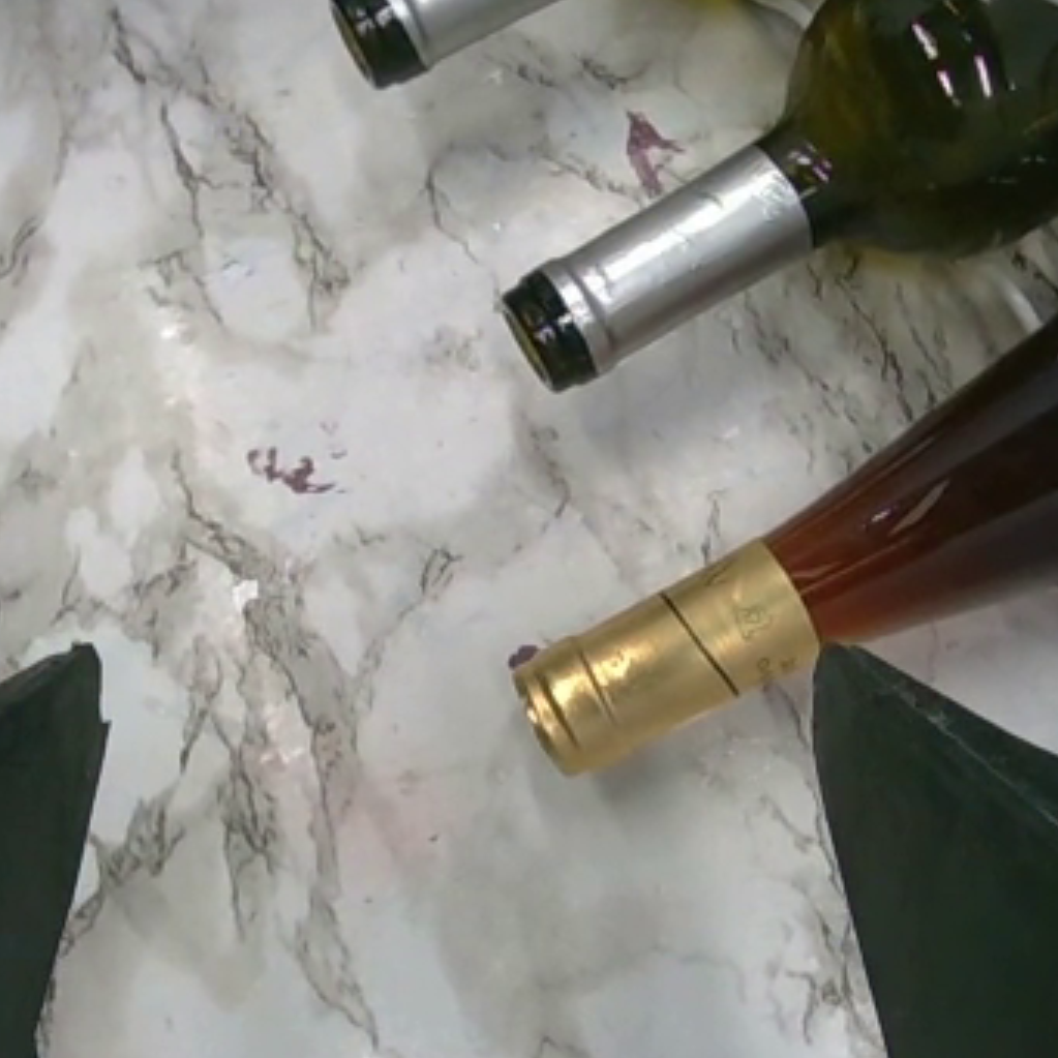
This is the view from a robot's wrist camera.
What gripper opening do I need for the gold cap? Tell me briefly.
Looks like 2.7 centimetres.

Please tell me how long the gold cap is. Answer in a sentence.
It measures roughly 6.2 centimetres.

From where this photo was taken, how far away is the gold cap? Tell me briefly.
Approximately 25.6 centimetres.

